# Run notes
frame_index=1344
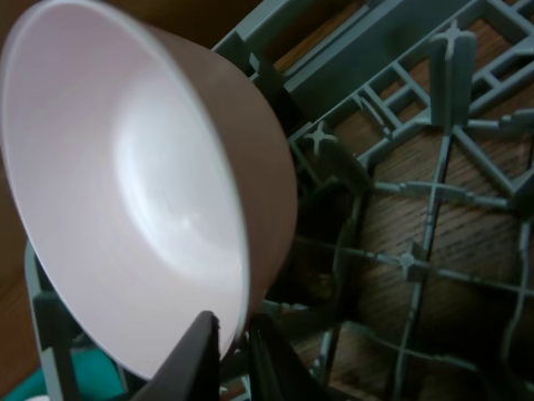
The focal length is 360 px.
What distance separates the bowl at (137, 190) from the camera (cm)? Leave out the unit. 15.7
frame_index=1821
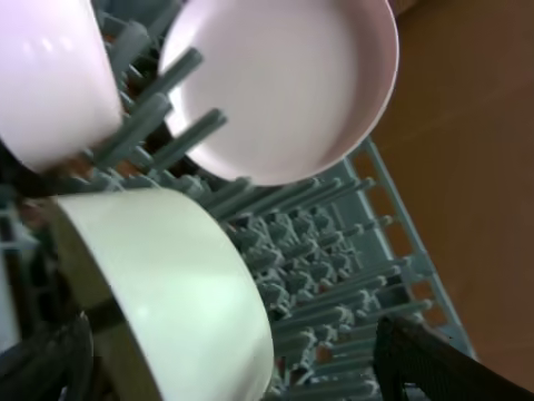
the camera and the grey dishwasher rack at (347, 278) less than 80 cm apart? yep
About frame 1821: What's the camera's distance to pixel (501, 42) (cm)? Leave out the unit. 60.3
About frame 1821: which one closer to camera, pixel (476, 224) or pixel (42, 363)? pixel (42, 363)
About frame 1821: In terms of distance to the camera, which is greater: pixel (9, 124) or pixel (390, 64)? pixel (390, 64)
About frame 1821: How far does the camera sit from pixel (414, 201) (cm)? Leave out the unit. 68.0
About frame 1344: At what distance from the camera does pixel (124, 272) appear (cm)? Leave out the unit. 15.2
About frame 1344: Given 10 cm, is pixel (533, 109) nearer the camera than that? nope
